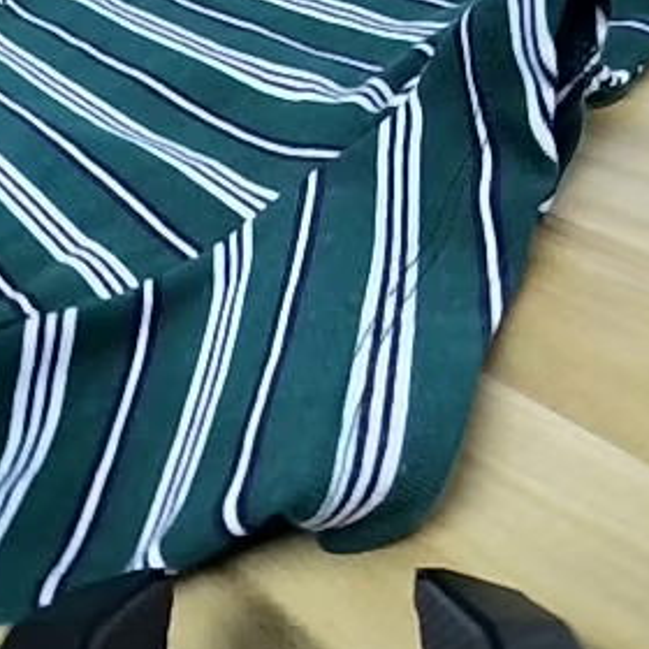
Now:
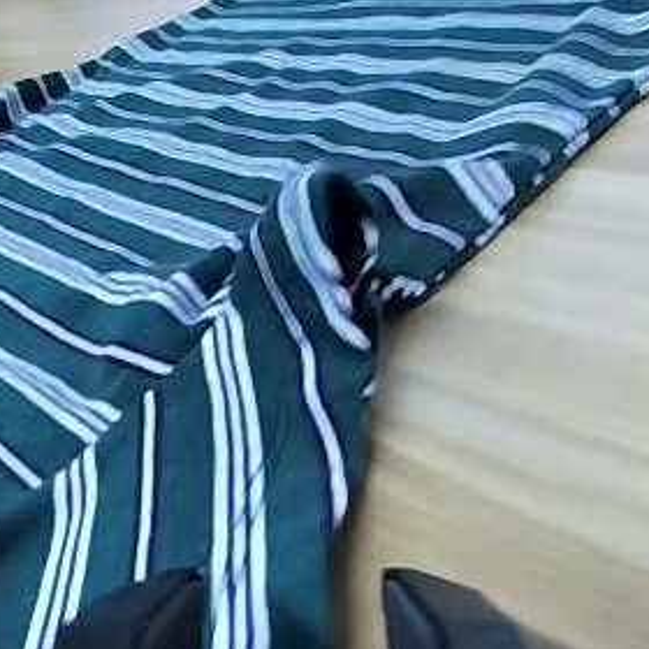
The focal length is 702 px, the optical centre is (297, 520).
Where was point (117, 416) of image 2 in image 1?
[275, 195]
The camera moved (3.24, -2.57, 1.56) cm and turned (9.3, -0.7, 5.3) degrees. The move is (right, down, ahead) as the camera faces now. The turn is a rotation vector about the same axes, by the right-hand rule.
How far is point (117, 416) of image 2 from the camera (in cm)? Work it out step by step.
Same point in image 1: (275, 195)
Lens distortion: small
Without the rotation = (275, 195) rotated by (-9.3, 0.7, -5.3) degrees = (262, 328)
Shift in x = 262 - 117 = 145 px
Pixels from centre = 262 - 297 = -35 px
Depth = (focal length · move right - pixels from centre · move ahead) / shift = (702 · 3.24 - (-35) · 1.56) / 145 = (2274.48 - (-54.6)) / 145 = 2329.08 / 145 = 16.1 cm
